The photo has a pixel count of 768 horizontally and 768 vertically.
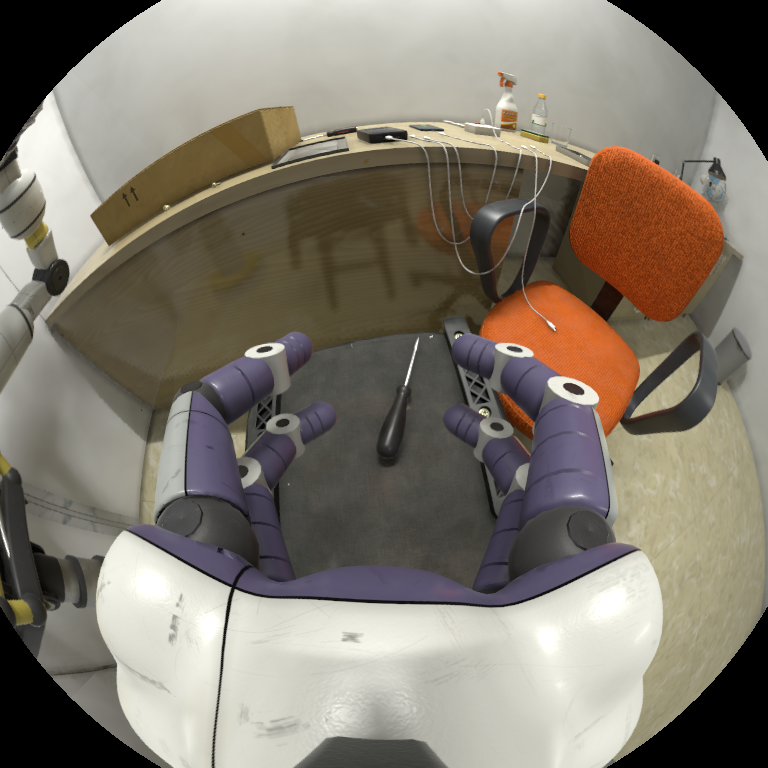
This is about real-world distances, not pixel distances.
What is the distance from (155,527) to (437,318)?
87.6 centimetres

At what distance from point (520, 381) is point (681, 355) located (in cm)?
66.8

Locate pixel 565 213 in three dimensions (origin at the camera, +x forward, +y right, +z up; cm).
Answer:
(107.9, 105.7, 99.3)

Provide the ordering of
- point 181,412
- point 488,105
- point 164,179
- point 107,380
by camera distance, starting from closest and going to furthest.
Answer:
point 181,412 < point 164,179 < point 488,105 < point 107,380

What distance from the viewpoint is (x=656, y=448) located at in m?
0.724

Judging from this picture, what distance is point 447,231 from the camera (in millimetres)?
570

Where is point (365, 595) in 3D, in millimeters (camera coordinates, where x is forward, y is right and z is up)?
(31, -3, -32)

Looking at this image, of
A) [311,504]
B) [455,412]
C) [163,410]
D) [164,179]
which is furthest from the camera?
[163,410]

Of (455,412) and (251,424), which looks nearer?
(455,412)

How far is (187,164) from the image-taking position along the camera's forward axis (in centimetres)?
36.8

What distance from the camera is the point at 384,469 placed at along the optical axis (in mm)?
351

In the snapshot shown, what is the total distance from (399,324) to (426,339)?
414mm

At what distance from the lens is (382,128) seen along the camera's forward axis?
1.420 ft

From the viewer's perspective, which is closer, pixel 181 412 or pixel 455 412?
pixel 181 412

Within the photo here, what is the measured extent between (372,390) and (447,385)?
11.6 cm

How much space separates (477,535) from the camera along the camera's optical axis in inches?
11.56

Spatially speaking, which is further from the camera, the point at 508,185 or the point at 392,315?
the point at 392,315

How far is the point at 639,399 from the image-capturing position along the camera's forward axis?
47.5 centimetres

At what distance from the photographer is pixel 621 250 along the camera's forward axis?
0.405 meters

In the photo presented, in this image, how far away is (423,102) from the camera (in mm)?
622

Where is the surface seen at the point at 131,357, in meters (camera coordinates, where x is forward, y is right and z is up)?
(0.705, -0.979, 0.103)

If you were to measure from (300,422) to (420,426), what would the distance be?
223 millimetres

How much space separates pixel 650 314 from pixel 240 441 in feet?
4.566
